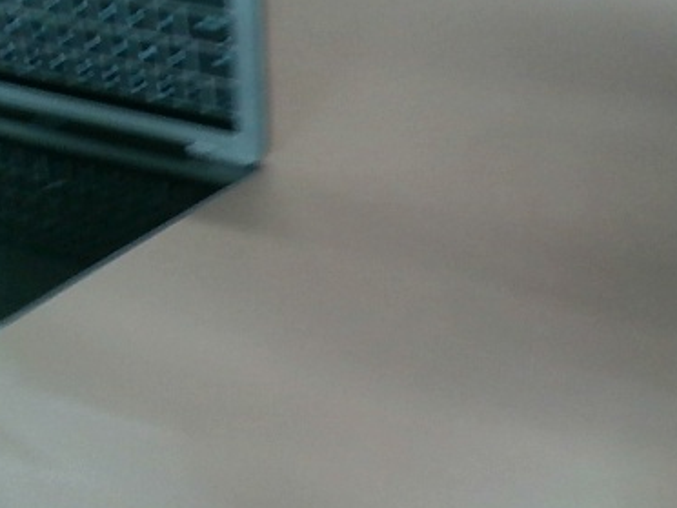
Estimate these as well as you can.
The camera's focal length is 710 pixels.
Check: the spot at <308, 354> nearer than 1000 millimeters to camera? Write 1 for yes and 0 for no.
1
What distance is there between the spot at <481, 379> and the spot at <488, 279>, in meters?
0.076 meters
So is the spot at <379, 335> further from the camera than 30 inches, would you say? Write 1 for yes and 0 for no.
0
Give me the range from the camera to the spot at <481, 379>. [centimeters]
45.1 centimeters
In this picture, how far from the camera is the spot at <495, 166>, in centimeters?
38.4 centimeters
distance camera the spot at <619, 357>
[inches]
15.9 inches
